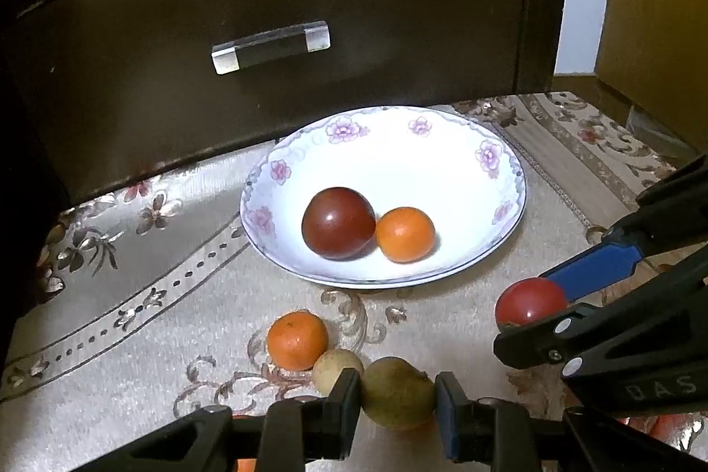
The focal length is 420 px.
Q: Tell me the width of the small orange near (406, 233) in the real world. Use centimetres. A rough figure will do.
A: approximately 3 centimetres
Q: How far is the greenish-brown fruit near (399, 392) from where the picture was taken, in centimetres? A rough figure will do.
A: approximately 14 centimetres
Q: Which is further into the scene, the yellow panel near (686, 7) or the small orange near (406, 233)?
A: the yellow panel
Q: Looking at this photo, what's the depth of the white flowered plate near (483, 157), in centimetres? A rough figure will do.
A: approximately 28 centimetres
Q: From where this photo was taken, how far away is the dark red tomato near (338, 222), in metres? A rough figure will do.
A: approximately 0.22 metres
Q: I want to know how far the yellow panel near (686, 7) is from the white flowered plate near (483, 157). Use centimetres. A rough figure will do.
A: approximately 68 centimetres
